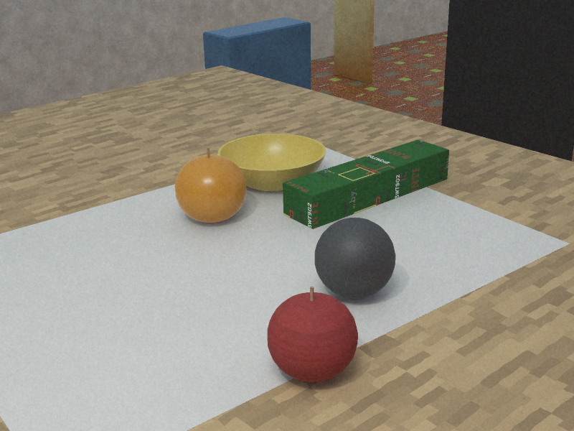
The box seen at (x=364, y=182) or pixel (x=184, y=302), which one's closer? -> pixel (x=184, y=302)
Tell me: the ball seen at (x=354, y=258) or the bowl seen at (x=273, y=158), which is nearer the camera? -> ball
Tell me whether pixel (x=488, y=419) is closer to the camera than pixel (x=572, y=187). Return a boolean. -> true
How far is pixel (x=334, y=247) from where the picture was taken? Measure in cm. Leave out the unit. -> 61.3
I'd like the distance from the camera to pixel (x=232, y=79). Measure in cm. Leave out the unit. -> 130.5
